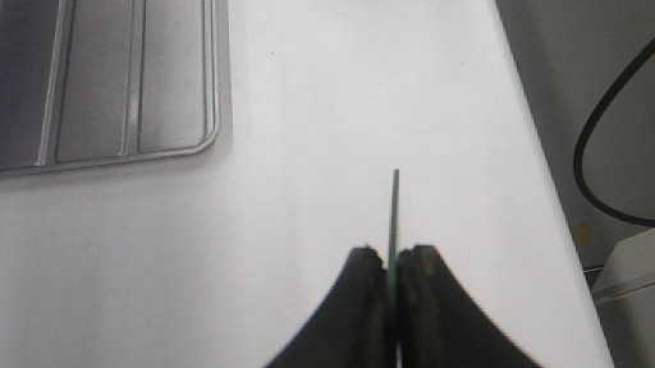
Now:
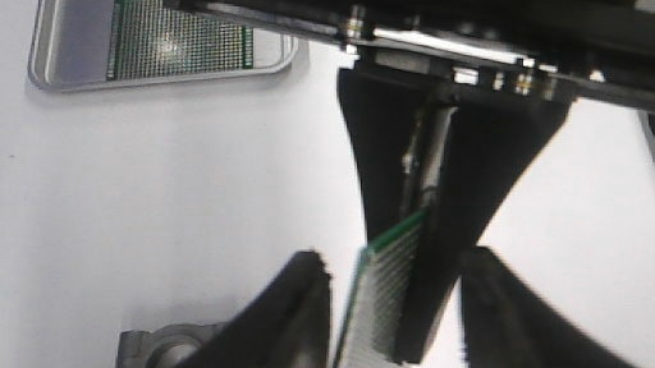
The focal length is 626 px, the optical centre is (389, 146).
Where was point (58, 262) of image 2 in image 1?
out of view
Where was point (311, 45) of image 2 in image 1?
[235, 121]
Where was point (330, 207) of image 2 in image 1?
[251, 290]
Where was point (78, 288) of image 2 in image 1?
out of view
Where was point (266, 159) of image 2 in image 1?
[187, 241]
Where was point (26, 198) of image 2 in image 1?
out of view
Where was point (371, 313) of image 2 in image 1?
moved
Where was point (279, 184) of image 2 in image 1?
[200, 268]
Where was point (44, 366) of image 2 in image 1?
out of view
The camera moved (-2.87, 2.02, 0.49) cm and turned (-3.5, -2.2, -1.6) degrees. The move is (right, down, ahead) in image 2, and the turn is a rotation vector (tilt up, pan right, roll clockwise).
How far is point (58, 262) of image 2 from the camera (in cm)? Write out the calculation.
In image 1: out of view, so can't triangulate
Estimated depth ≈ 30.6 cm
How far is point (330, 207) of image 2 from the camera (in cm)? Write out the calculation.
In image 1: (251, 290)
Lens distortion: small
Without the rotation = (251, 290) rotated by (3.5, 2.2, 1.6) degrees = (274, 246)
Parallax in x = 274 - 330 = -56 px
Pixels from centre = 274 - 389 = -115 px
Depth = (focal length * move right - pixels from centre * move ahead) / parallax = (626 * (-2.87) - (-115) * 0.49) / (-56) = (-1796.62 - (-56.35)) / (-56) = -1740.27 / (-56) = 31.1 cm
